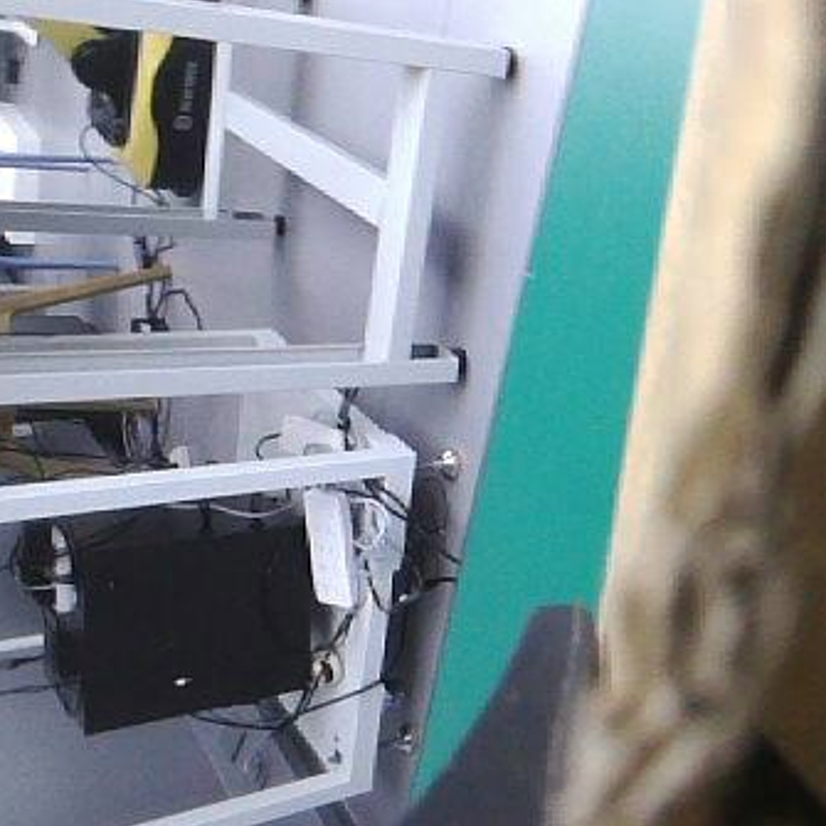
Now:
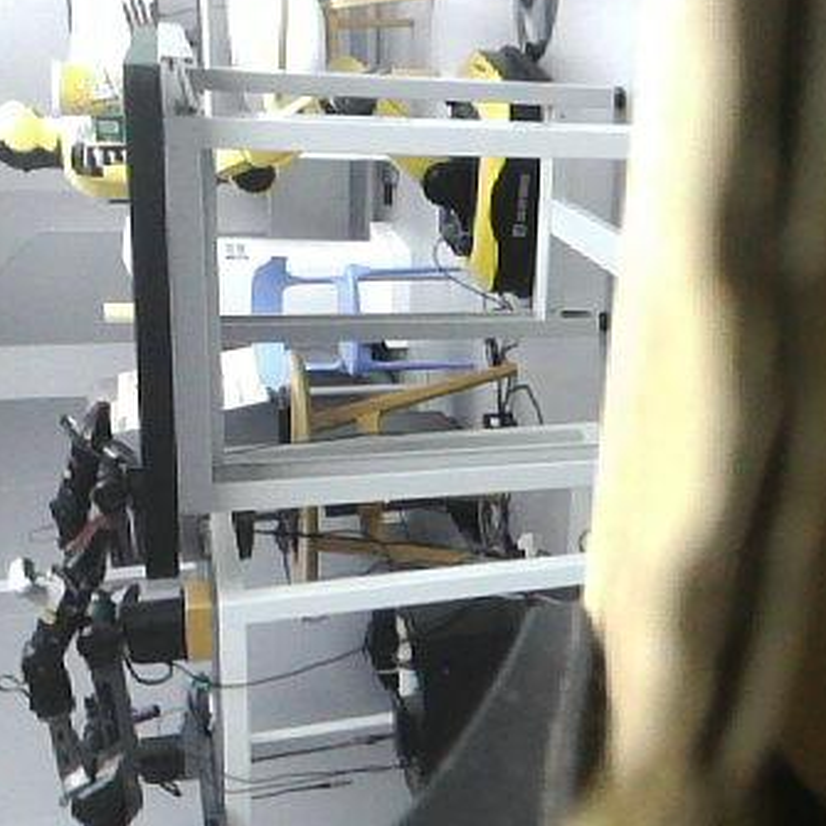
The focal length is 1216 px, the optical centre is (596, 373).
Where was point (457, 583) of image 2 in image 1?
[121, 491]
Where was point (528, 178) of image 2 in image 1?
[198, 65]
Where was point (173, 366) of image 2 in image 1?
out of view
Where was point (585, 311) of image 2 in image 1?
[260, 214]
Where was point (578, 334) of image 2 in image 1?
[251, 237]
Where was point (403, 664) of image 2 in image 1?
[60, 579]
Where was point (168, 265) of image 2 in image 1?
out of view
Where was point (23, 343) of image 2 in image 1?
out of view
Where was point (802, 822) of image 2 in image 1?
on the gripper
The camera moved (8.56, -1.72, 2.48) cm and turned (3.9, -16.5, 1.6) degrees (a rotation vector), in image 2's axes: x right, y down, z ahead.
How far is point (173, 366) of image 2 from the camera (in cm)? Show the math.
Same point in image 1: out of view, so can't triangulate
Depth ≈ 186.0 cm
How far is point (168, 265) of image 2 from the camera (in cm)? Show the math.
Same point in image 1: out of view, so can't triangulate
Depth ≈ 178.5 cm
